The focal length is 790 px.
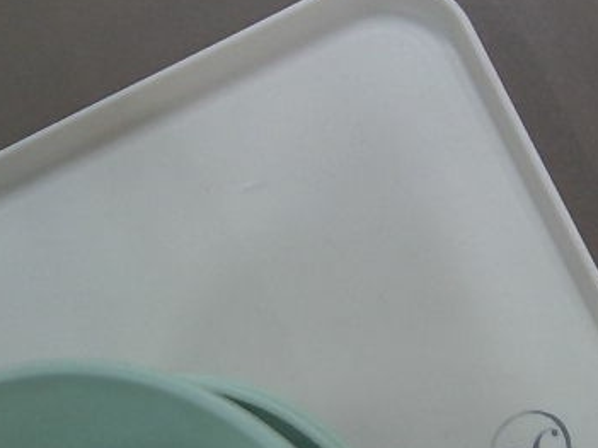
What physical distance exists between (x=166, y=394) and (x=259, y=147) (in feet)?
0.359

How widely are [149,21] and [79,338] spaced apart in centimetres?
12.0

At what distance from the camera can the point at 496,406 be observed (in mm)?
251

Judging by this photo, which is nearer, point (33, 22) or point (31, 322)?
point (31, 322)

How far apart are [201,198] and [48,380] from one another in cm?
10.0

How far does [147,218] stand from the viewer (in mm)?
288

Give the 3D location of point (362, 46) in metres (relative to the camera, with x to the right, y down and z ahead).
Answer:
(0.022, -0.063, 0.283)

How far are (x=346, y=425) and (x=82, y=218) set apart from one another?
0.122 meters

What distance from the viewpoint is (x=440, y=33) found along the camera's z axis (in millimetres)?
277

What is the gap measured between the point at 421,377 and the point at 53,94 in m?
0.172

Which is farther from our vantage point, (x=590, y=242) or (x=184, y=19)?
(x=184, y=19)

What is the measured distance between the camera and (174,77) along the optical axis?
0.288 meters

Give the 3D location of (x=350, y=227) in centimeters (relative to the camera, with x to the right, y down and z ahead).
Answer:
(1.8, 0.1, 27.2)

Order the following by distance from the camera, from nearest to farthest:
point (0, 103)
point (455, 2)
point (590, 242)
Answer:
1. point (590, 242)
2. point (455, 2)
3. point (0, 103)

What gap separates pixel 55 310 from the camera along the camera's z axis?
289 mm

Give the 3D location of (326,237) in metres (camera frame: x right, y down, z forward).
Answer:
(0.010, 0.005, 0.273)

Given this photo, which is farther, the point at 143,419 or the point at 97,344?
the point at 97,344

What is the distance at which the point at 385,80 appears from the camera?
0.279 m

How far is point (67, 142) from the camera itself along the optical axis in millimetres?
296

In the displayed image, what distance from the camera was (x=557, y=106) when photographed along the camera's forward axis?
266mm

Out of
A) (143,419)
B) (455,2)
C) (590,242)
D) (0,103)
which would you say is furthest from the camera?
(0,103)

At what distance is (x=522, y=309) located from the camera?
0.255 meters

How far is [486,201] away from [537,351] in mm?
53
